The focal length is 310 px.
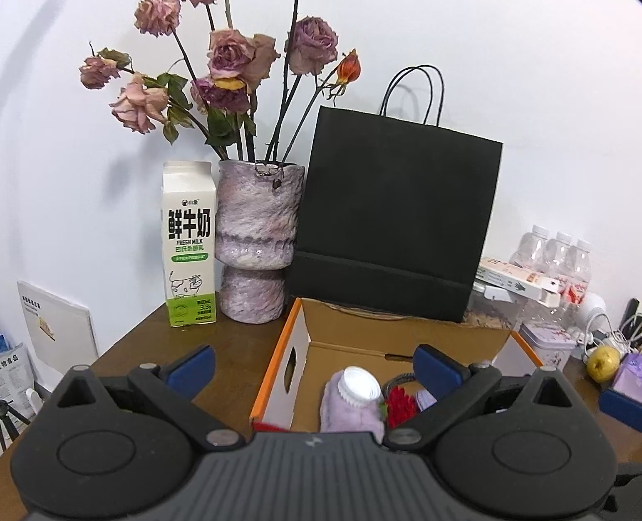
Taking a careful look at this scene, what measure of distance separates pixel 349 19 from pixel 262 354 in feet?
1.79

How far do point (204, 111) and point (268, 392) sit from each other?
0.38 meters

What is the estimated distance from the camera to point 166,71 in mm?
459

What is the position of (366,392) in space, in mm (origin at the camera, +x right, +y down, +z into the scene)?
(42, 119, 261)

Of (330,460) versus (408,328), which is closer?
(330,460)

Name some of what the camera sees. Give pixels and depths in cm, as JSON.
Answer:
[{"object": "bottle", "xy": [352, 403], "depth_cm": 25.5}, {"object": "box", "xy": [281, 360], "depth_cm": 28.3}]

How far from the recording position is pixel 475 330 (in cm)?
39.5

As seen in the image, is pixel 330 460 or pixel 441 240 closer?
pixel 330 460

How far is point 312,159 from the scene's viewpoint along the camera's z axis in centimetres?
38.4

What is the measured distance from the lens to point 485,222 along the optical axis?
36.3 cm

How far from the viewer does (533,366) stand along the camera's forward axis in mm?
315

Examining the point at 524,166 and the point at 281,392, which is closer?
the point at 281,392

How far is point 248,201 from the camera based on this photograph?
1.269ft

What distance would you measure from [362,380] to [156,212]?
49.5 centimetres

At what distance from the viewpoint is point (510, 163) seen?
1.454 feet

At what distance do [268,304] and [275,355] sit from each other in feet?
0.61

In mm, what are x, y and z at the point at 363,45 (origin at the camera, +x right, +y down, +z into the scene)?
(71, -355, 419)

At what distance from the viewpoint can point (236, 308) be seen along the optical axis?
44.7 centimetres
